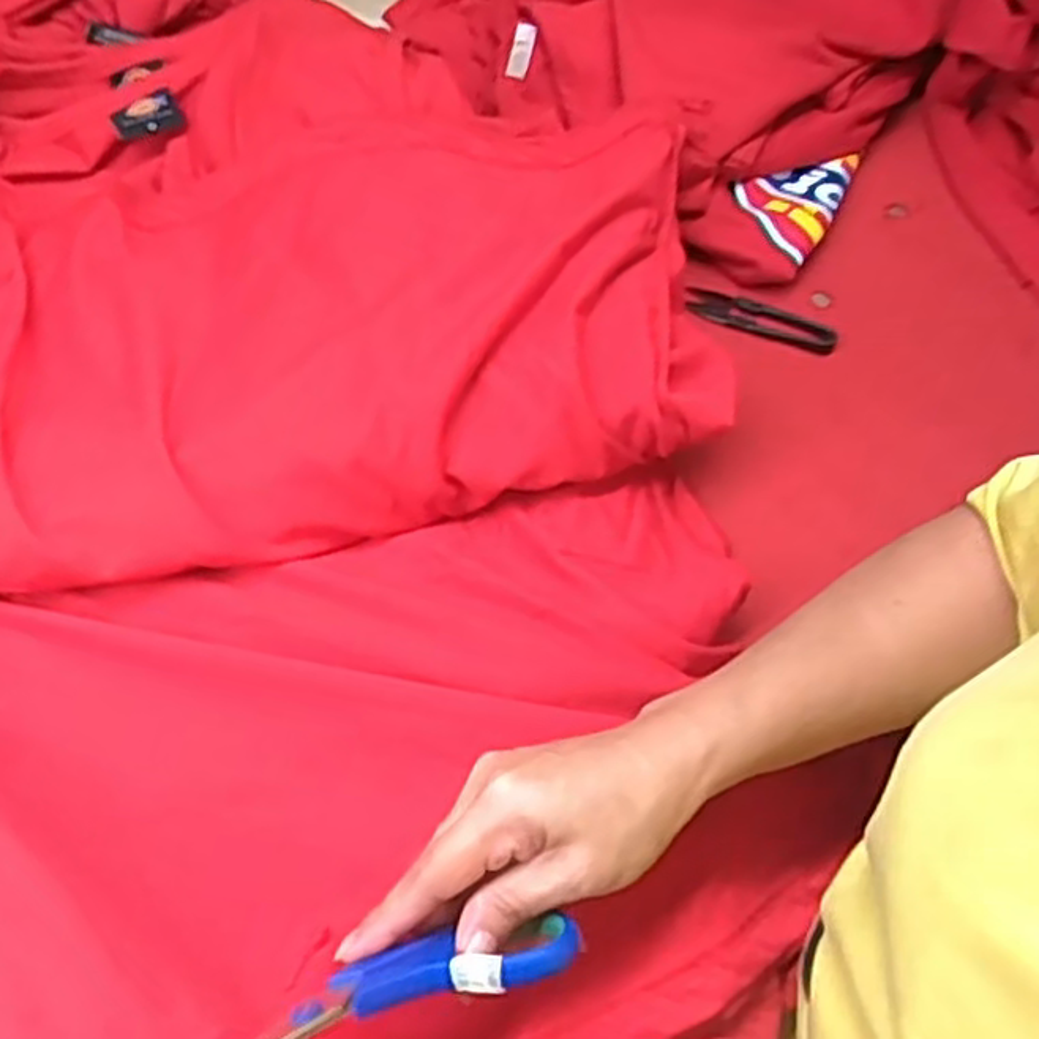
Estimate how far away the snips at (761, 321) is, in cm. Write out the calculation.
Edge pixels: (686, 297), (838, 343)
Physical size ≈ 10.0 cm
Size in pixels = sqrt((838 - 686)^2 + (343 - 297)^2) = 159 px
Focal length ≈ 1010 px
Depth = focal length * physical size / size in pixels = 1010 * 10.0 / 159 = 63.5 cm
